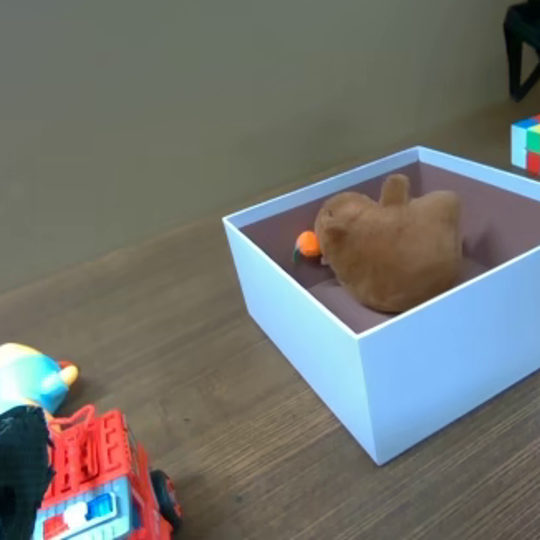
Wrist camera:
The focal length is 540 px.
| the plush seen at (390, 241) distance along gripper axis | 28.2 cm |
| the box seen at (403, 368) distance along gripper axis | 14.7 cm |
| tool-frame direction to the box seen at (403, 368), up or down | down |
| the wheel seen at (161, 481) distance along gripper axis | 12.4 cm |
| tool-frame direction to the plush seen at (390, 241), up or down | down |
